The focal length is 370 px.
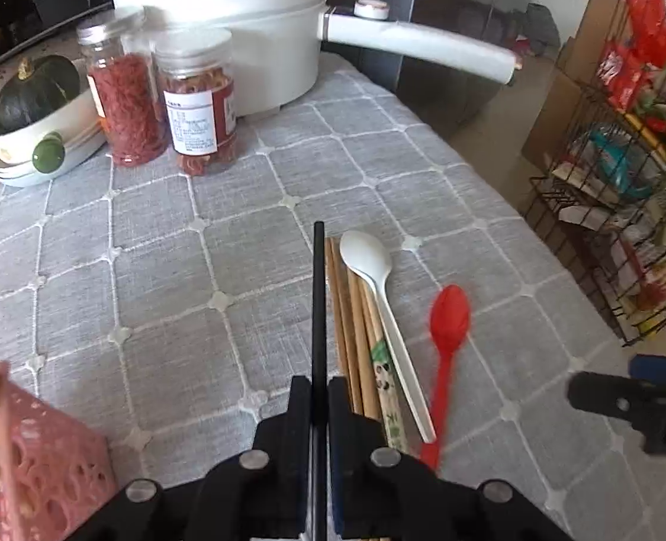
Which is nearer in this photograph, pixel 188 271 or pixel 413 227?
pixel 188 271

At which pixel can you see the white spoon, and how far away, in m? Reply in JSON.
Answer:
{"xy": [382, 303], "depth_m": 0.231}

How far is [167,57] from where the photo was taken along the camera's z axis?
0.20 m

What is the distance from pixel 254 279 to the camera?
24.1 centimetres

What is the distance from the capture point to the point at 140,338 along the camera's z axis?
206 millimetres

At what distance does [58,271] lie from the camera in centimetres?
22.5

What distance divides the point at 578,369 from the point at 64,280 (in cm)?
39.0

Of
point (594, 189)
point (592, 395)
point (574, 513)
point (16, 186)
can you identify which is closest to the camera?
point (592, 395)

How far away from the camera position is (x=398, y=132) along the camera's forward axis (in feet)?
1.16

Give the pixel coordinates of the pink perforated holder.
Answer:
[9,493]

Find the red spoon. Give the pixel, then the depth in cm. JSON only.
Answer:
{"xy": [447, 339], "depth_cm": 22.1}

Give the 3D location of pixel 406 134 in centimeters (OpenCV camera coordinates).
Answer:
(7.6, -14.0, 35.1)

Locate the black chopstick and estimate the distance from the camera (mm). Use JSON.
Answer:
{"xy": [318, 303], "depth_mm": 145}

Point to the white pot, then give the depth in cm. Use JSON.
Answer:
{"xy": [280, 48], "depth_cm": 28.9}

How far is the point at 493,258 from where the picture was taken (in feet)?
0.89

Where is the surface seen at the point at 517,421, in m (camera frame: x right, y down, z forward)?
(0.118, 0.093, 0.195)

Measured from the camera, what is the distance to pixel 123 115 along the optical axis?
0.830 feet

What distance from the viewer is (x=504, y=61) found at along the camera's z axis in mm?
299

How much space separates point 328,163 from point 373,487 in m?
0.29

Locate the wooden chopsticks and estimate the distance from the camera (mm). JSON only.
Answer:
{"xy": [352, 327], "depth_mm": 222}

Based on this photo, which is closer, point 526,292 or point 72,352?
point 72,352

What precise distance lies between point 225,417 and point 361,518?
5.73 inches

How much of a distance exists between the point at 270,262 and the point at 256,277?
1.6cm
